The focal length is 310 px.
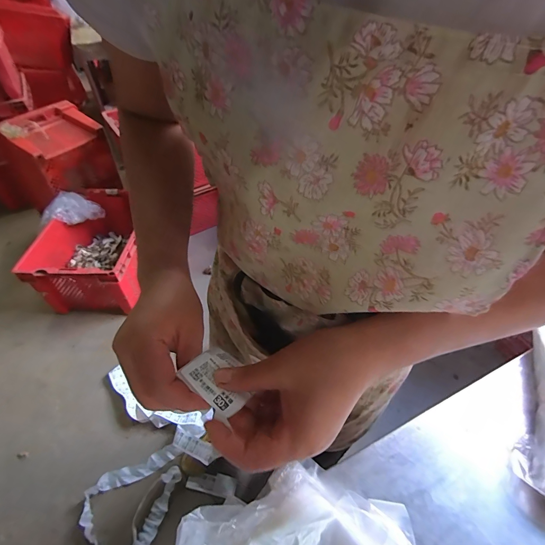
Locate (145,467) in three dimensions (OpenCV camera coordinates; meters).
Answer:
(-0.401, 0.619, 0.952)

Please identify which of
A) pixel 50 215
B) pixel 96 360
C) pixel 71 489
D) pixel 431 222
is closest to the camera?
pixel 431 222

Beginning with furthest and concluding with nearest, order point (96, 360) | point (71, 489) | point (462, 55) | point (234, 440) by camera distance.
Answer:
point (96, 360) > point (71, 489) > point (234, 440) > point (462, 55)

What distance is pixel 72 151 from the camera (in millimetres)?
1392

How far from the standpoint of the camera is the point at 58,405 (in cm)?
107.9

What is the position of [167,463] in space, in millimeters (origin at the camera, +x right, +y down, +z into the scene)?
(-338, 614, 972)

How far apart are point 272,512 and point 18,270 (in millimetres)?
1287

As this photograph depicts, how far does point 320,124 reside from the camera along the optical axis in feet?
0.490

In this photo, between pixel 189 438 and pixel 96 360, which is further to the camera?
pixel 96 360

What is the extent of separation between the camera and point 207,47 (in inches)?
6.19

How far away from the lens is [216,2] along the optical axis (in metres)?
0.145

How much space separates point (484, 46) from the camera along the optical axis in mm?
119

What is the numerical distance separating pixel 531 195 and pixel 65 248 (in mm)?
1605

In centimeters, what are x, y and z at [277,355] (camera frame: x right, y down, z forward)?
(0.4, 6.1, 22.9)

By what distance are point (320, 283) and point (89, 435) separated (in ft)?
3.786

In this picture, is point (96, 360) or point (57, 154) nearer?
point (96, 360)

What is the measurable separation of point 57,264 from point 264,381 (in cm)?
144.1

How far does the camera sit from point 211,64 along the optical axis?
160mm

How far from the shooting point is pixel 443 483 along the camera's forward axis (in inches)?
13.24

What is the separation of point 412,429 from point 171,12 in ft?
1.452

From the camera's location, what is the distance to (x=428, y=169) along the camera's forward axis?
5.62 inches

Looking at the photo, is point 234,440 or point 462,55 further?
point 234,440
